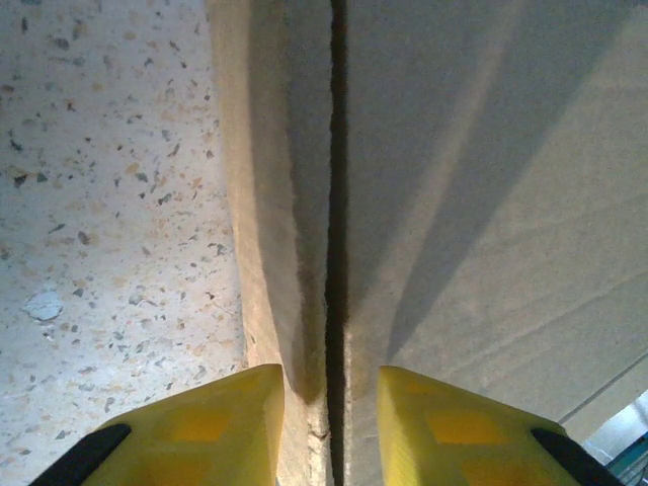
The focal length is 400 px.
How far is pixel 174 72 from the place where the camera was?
10.0cm

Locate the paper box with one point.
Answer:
(487, 203)

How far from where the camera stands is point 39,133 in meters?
0.089

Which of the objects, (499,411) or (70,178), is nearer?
(499,411)

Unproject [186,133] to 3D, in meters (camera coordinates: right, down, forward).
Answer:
(-0.037, -0.029, 0.106)

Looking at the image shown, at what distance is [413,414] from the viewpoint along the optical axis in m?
0.067

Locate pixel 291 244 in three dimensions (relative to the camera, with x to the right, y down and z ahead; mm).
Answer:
(-8, 0, 93)

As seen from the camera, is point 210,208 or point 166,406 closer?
point 166,406

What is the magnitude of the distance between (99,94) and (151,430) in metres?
0.077

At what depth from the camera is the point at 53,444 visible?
111mm

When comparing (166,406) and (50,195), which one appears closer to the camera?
(166,406)

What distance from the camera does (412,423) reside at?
6.4cm

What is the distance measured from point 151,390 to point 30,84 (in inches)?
3.53

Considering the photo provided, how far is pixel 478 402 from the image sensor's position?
7.1cm

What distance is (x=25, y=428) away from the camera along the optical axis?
0.348ft

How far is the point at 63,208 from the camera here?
0.096 m

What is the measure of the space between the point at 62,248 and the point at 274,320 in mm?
57

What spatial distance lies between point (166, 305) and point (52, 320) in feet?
0.094
